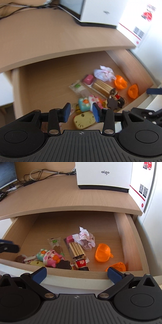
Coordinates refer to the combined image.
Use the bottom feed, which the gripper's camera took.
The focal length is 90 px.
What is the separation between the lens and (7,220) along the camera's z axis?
291 millimetres

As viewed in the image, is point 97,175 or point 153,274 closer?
point 153,274

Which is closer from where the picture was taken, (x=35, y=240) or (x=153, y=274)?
(x=153, y=274)

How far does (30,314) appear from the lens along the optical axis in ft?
0.111

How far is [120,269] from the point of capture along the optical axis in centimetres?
22.3

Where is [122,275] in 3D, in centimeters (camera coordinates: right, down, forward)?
(4.6, 3.5, 9.0)

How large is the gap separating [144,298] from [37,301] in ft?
0.236

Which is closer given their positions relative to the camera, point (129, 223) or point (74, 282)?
point (74, 282)

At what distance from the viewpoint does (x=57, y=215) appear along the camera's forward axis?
0.418 metres

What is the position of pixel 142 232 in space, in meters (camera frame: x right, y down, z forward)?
(0.186, -0.032, 0.233)

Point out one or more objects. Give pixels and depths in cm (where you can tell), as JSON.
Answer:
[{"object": "crumpled wrapper", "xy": [86, 239]}, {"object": "snack packet", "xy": [56, 244], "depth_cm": 30.8}, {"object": "white box", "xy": [103, 174], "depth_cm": 26.4}, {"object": "open wooden drawer", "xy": [120, 237], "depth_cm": 30.4}, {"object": "pink toy", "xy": [50, 258], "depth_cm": 23.6}]

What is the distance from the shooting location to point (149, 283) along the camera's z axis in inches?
2.64

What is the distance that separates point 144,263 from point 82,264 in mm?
156

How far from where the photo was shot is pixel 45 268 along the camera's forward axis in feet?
0.377

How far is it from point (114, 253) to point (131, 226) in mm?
100

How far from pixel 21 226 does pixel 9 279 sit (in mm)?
320

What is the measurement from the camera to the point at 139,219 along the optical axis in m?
0.244

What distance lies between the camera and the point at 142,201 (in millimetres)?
204
